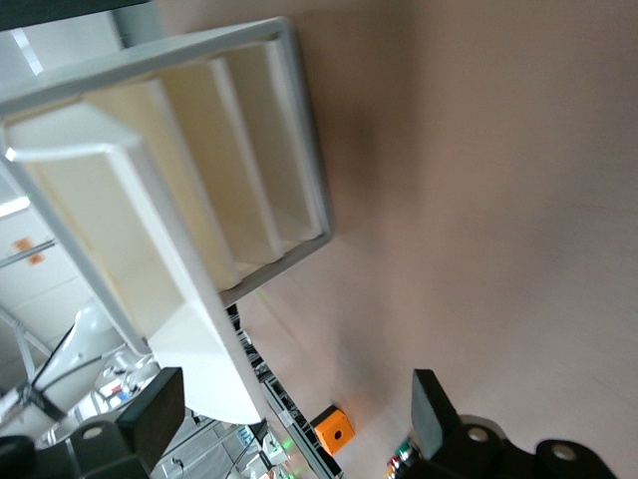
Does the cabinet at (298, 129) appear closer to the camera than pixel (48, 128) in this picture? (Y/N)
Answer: N
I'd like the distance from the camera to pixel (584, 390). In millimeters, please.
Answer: 314 mm
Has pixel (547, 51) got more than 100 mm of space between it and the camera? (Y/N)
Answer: Y
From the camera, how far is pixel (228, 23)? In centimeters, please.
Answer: 51.2 cm
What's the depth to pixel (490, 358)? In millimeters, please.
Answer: 391 mm
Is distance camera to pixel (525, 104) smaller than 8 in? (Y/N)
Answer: N
